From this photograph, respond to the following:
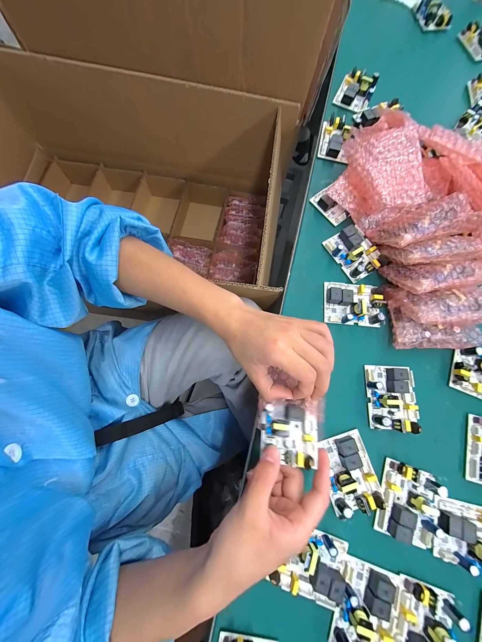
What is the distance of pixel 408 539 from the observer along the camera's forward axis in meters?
0.255

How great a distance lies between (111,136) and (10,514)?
715 mm

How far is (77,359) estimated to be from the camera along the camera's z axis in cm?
30.3

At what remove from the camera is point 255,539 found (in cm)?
19.4

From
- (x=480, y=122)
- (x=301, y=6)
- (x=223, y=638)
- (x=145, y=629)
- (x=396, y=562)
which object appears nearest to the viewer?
(x=145, y=629)

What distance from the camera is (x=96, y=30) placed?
0.495 metres

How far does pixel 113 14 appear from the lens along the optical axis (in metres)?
0.455

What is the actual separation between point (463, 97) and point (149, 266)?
742 millimetres

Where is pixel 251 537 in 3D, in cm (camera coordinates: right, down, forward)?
(0.9, 18.3, 19.4)

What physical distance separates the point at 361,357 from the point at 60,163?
2.826 feet

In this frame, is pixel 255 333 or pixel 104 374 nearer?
pixel 255 333

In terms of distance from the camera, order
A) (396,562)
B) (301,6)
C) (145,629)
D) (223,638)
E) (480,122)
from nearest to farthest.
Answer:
1. (145,629)
2. (223,638)
3. (396,562)
4. (301,6)
5. (480,122)

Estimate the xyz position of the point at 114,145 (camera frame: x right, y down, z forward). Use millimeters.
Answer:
(-315, -435, 573)

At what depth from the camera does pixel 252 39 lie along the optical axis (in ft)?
1.236

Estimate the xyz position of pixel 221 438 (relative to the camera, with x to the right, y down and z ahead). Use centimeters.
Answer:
(-4.0, 24.0, 47.2)

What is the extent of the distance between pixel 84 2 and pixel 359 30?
56.2 cm

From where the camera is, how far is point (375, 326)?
1.093ft

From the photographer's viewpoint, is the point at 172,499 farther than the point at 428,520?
Yes

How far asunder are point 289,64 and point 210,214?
57.3cm

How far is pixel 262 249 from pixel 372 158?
0.666 ft

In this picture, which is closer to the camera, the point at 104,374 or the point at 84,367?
the point at 84,367

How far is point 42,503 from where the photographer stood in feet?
0.853

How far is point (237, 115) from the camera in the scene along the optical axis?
0.478m
